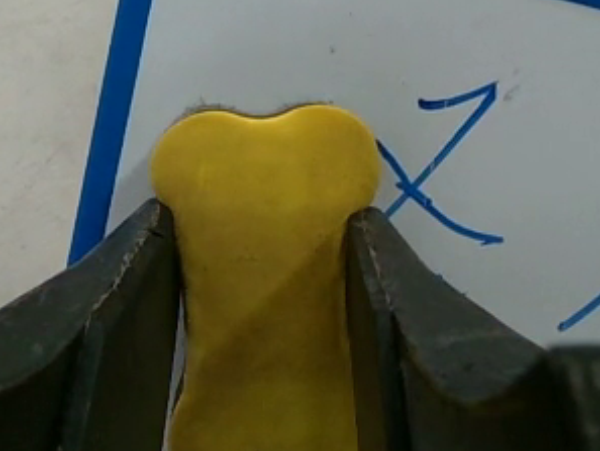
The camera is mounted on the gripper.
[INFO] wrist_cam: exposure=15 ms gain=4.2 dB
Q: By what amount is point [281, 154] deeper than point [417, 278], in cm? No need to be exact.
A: The additional distance from the camera to point [281, 154], beyond point [417, 278], is 3 cm.
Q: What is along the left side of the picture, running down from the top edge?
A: It is a straight blue stripe.
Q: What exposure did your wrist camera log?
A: The logged exposure was 15 ms.
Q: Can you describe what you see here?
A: A yellow object with a two-lobed end sits between two dark gripper fingers, over a white surface with blue lines and pen marks.
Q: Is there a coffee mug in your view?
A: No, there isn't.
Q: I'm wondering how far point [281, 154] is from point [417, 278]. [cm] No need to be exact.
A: Measured point to point, point [417, 278] and point [281, 154] are 4 cm apart.
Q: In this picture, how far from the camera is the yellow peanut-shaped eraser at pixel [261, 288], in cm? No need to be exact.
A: In camera coordinates, the yellow peanut-shaped eraser at pixel [261, 288] has a depth of 14 cm.
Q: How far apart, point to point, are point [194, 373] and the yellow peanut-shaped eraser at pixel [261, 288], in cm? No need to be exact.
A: Taking depth into account, point [194, 373] and the yellow peanut-shaped eraser at pixel [261, 288] are 2 cm apart.
